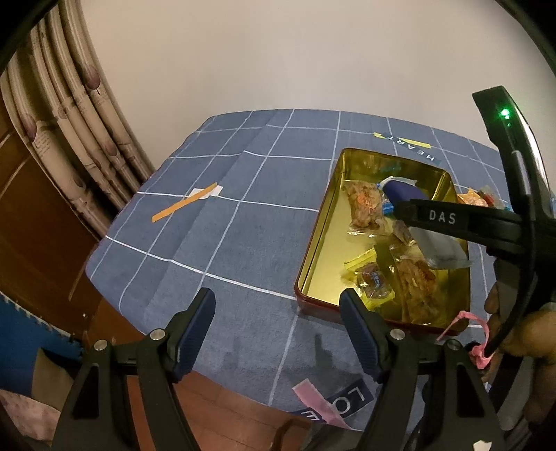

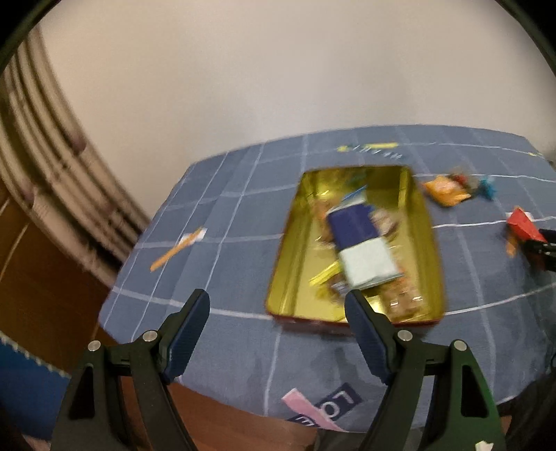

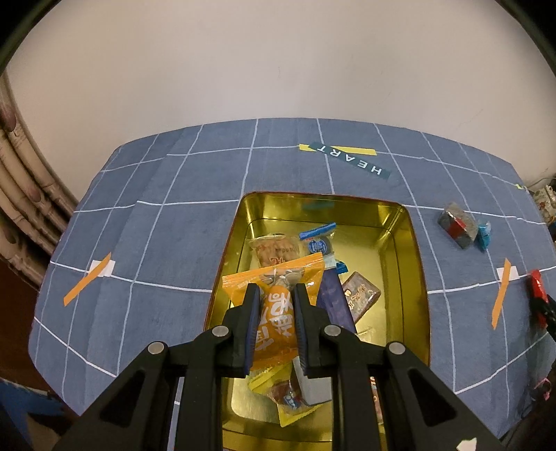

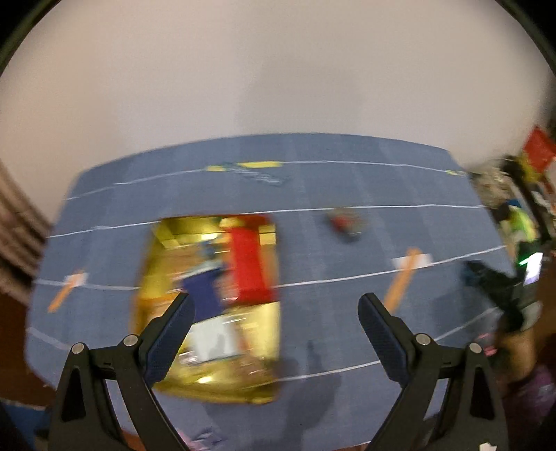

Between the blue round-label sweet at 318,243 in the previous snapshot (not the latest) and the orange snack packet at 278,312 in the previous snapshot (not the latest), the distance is 12.3cm.
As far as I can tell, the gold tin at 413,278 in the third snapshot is 16.6cm from the camera.
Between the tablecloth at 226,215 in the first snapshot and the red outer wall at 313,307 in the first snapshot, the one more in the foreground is the red outer wall.
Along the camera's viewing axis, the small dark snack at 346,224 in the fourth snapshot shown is 31.0cm out.
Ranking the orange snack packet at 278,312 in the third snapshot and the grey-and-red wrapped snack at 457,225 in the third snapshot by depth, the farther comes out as the grey-and-red wrapped snack.
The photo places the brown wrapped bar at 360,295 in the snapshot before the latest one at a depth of 17.6cm.
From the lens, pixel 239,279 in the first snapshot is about 24.9cm away.
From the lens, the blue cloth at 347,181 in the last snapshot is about 39.6cm away.
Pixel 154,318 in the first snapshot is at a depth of 22.7cm.
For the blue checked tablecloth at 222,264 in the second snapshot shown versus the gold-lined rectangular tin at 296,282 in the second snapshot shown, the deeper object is the blue checked tablecloth.
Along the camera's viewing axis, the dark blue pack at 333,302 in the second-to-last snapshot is 16.0cm out.
